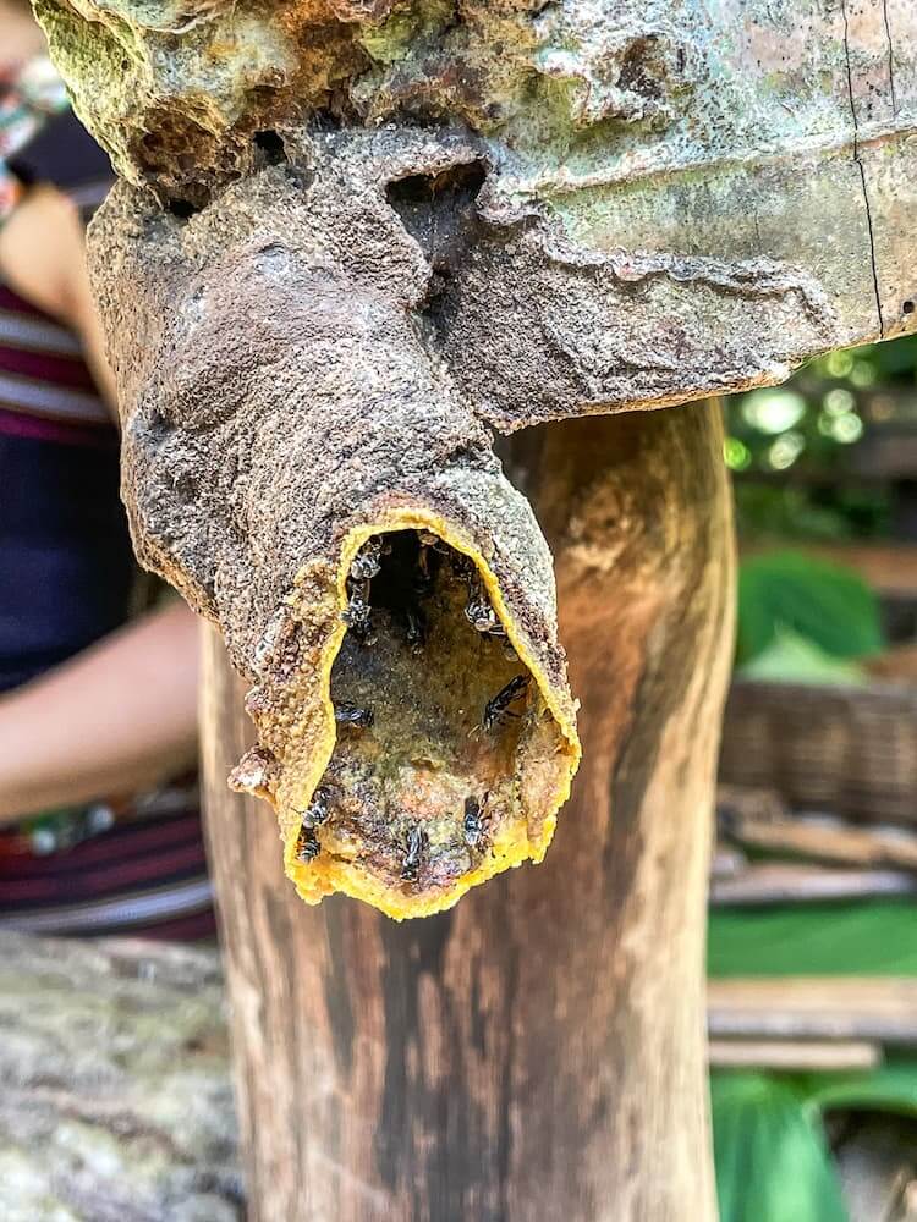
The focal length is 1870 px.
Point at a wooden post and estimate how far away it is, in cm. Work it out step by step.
Position in the image: (533, 953)
Edges: (393, 1216), (710, 403)
Span in pixels = √((710 - 393)² + (1216 - 403)²) = 873 px
True span ≈ 16.4 cm
Depth = focal length × true span / span in pixels = 1870 × 16.4 / 873 = 35.1 cm
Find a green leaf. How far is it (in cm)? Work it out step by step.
Position in the image: (805, 606)
Edges: (739, 593), (880, 621)
Span in pixels = √((880 - 739)² + (621 - 593)²) = 144 px
True span ≈ 7.8 cm
Depth = focal length × true span / span in pixels = 1870 × 7.8 / 144 = 101.3 cm
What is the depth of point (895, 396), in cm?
139.8
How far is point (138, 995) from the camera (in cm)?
45.8
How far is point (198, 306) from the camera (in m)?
0.25
